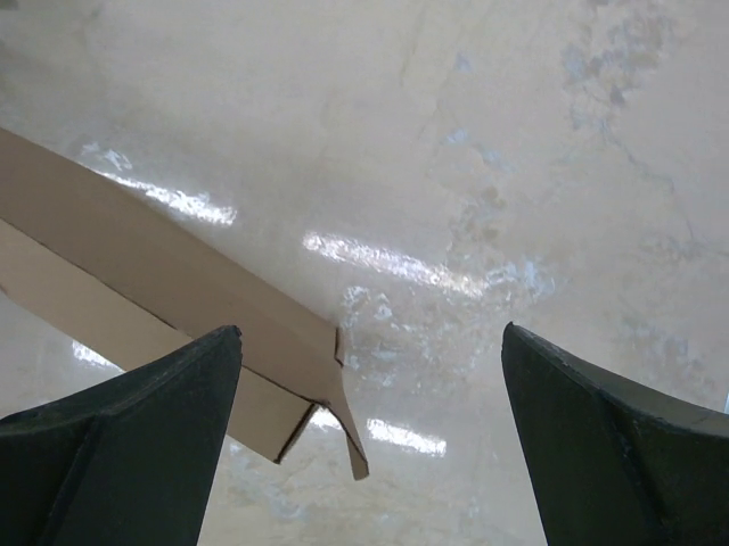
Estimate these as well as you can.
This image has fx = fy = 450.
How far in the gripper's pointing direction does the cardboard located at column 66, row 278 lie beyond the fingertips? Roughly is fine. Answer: ~0.06m.
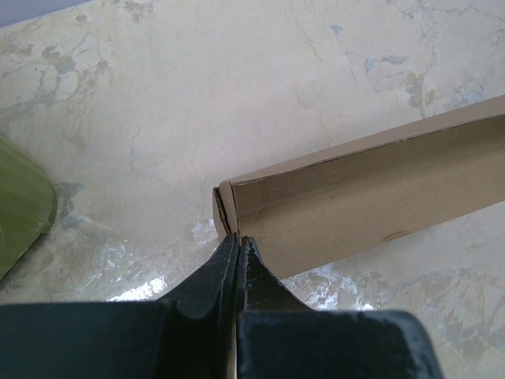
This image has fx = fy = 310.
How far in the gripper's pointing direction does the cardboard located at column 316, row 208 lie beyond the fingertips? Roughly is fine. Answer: ~0.03m.
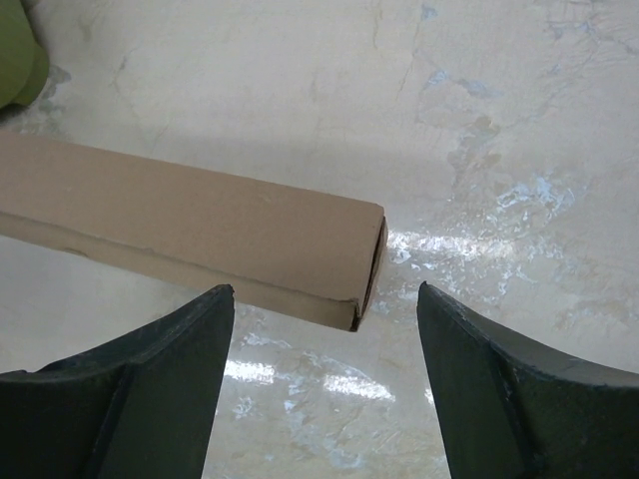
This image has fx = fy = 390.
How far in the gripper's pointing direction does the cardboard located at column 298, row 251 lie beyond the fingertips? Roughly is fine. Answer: ~0.03m.
